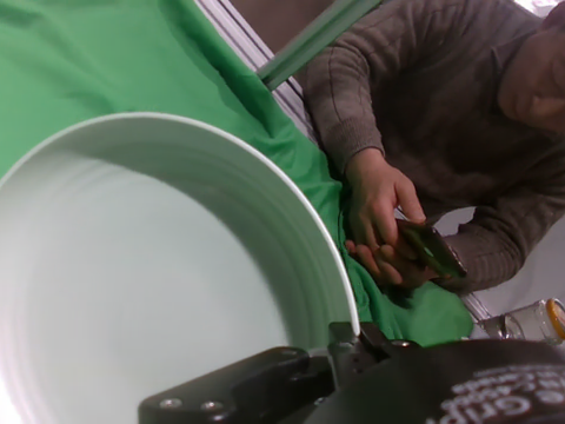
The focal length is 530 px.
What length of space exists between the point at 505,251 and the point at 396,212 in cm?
32.9

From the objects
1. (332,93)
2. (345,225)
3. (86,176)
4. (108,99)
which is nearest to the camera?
(86,176)

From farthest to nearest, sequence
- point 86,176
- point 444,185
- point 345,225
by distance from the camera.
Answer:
point 444,185
point 345,225
point 86,176

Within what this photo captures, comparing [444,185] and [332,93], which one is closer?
[332,93]

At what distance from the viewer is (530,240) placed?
3.136ft

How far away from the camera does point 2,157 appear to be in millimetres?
425

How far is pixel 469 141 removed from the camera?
0.965 meters

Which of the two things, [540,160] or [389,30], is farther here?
[540,160]

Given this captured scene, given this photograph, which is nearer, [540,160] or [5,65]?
[5,65]

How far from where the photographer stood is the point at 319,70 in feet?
2.754

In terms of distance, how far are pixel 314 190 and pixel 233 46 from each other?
0.239 meters

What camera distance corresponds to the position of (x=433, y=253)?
649 millimetres

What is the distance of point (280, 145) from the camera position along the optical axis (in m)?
0.713

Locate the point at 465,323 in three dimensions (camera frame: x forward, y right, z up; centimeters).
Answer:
(79.1, 26.7, -16.3)

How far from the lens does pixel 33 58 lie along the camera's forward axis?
1.605 feet

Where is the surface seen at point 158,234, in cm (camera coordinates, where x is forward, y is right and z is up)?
(21.8, -5.1, -0.9)

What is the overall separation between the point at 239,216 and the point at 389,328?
50.1 centimetres

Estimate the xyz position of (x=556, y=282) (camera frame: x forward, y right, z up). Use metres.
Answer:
(2.106, 1.057, -0.271)

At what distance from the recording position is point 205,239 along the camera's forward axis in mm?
222

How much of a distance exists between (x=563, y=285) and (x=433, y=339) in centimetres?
164.4

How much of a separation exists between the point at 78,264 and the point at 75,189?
0.030m

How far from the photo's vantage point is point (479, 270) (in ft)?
2.892

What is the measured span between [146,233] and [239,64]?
0.500 metres
